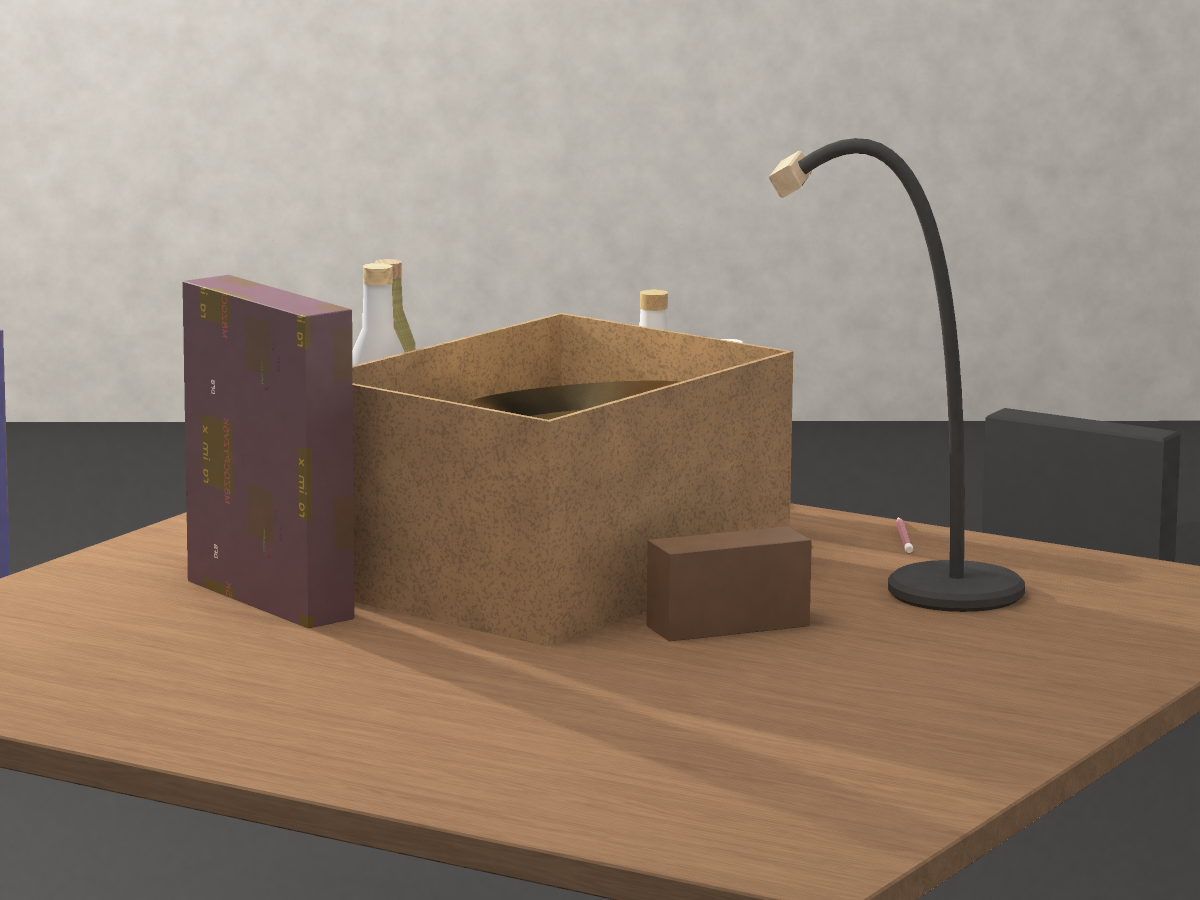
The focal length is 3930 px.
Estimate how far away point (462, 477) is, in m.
3.76
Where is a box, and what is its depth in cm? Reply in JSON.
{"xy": [269, 448], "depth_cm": 379.1}
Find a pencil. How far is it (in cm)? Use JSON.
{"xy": [904, 536], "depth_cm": 410.4}
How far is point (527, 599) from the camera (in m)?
3.74
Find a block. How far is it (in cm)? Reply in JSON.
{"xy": [728, 583], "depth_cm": 376.1}
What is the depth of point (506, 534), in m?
3.74
